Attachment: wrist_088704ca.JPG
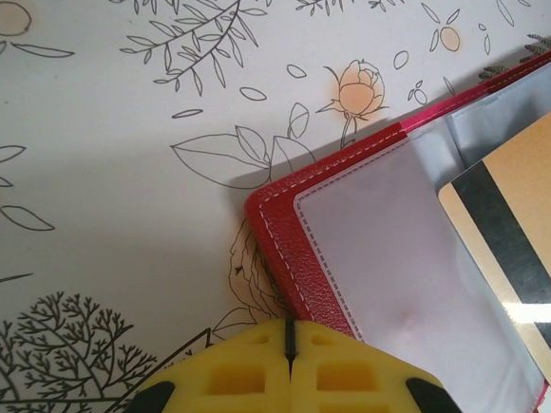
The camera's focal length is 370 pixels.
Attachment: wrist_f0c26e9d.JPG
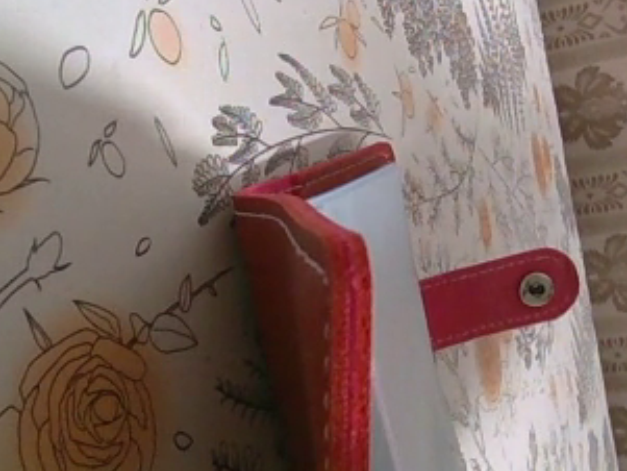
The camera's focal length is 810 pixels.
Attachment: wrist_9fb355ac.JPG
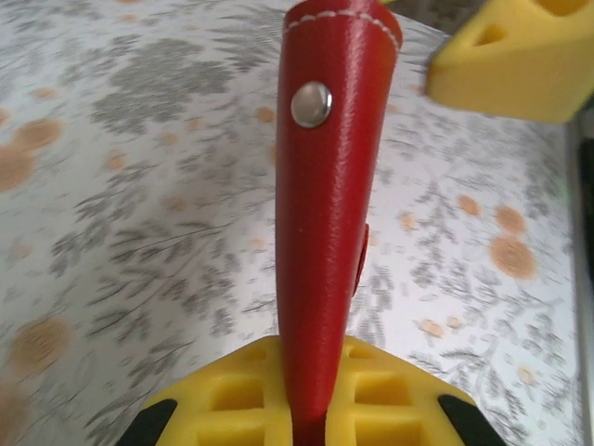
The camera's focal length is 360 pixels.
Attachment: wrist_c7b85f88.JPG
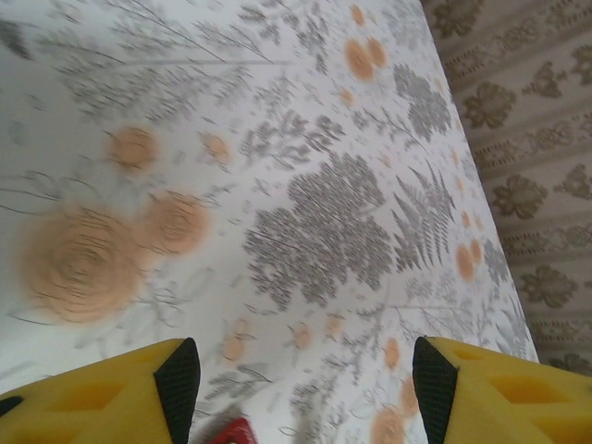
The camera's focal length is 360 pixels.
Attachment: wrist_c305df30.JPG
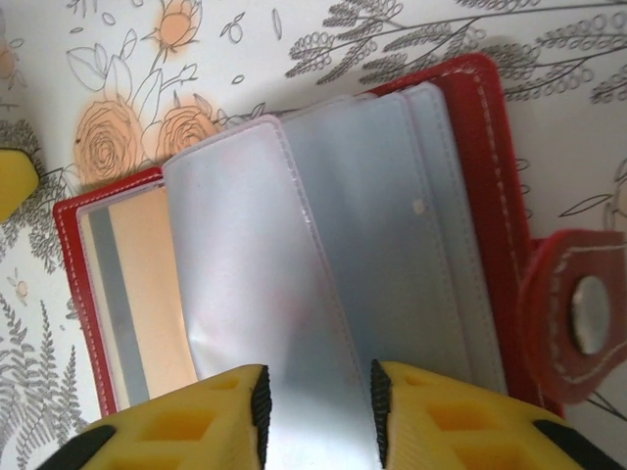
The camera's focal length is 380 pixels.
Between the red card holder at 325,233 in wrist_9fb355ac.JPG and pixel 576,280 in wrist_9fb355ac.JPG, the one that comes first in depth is the red card holder at 325,233 in wrist_9fb355ac.JPG.
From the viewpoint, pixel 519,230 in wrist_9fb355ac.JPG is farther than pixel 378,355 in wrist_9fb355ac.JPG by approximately 233 mm.
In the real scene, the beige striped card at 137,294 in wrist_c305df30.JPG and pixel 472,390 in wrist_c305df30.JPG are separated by 114 mm, point to point.
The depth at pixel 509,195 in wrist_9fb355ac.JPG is 336 mm.
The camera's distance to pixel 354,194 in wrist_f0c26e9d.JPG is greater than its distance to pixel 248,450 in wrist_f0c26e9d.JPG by 30 mm.
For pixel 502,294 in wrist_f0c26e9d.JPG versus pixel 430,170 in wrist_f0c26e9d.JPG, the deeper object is pixel 430,170 in wrist_f0c26e9d.JPG.
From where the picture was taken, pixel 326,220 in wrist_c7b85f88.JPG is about 248 mm away.
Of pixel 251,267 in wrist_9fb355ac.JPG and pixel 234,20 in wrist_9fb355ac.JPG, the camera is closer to pixel 251,267 in wrist_9fb355ac.JPG.
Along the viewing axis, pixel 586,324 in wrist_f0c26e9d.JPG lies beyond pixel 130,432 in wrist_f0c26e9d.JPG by 470 mm.
